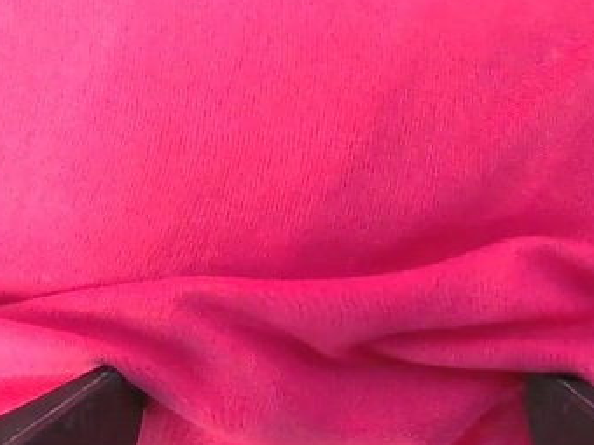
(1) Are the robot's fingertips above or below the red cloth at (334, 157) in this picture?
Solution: below
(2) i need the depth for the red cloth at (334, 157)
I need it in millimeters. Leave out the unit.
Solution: 135
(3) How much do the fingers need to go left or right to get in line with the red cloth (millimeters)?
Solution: 1 right
